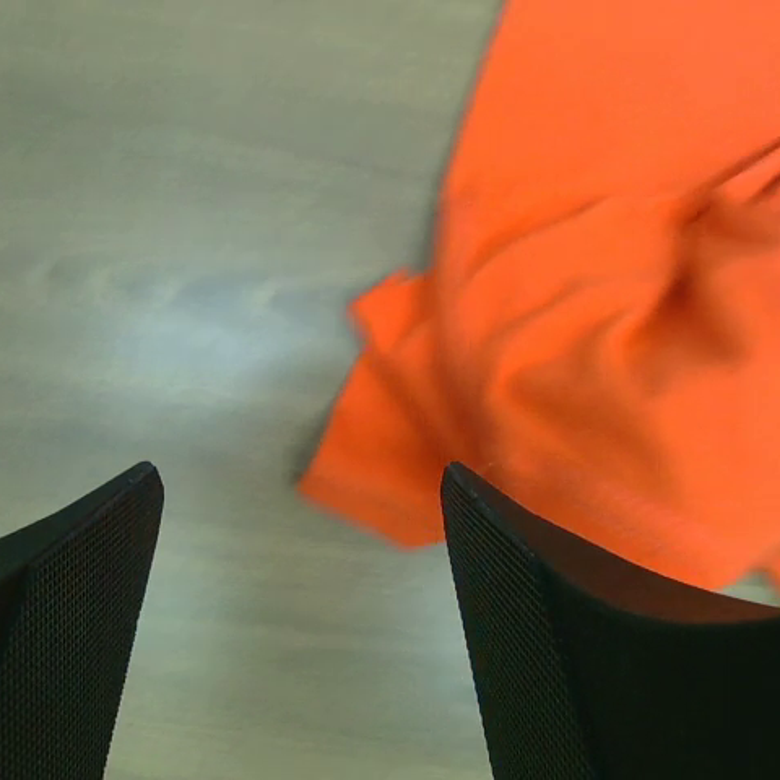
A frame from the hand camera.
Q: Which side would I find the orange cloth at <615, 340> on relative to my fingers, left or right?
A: Looks like right.
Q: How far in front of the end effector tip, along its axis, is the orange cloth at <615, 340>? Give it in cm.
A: Estimated 7.1 cm.
